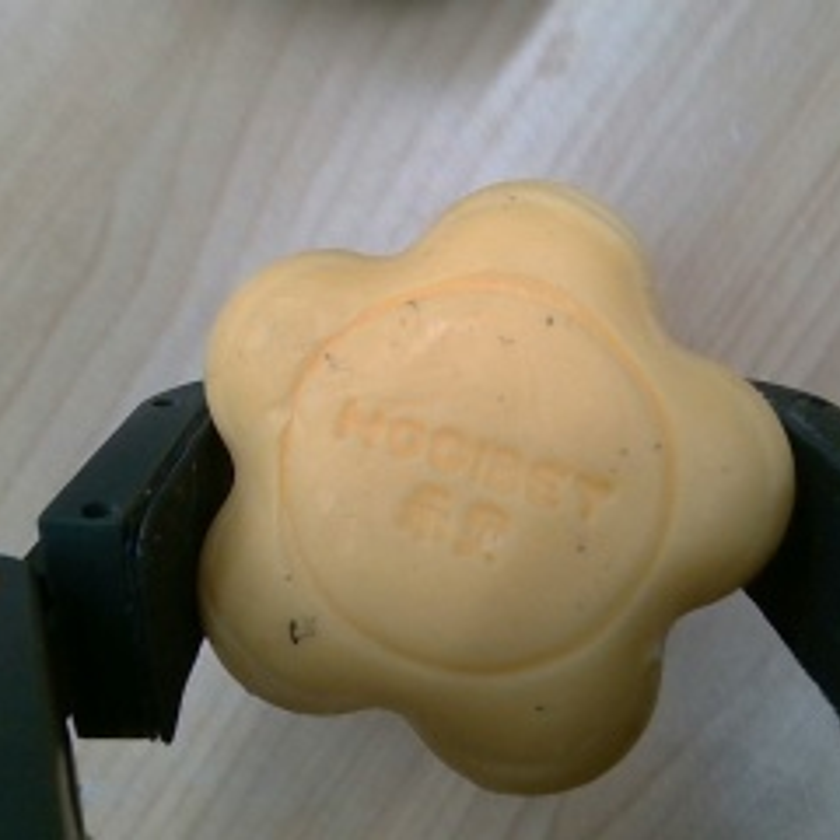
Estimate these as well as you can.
the soap grasp width - 50 millimetres.
the soap observed depth - 63 millimetres.
